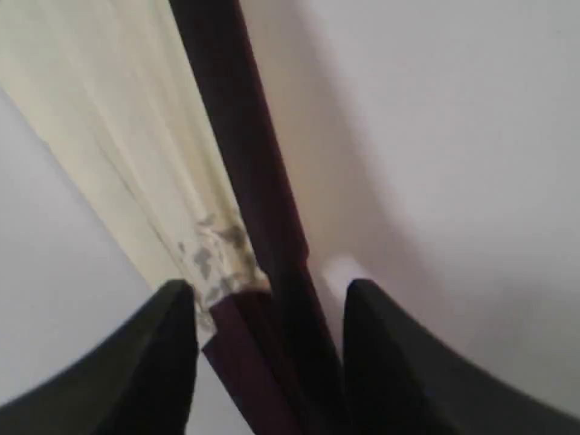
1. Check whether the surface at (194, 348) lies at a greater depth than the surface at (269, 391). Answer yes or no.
No.
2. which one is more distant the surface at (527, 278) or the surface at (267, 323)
surface at (267, 323)
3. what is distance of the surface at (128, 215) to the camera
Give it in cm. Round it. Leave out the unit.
18
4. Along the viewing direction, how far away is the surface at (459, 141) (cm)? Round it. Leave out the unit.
12
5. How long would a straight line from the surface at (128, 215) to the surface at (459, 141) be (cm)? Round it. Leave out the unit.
11
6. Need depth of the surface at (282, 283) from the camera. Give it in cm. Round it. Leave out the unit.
14
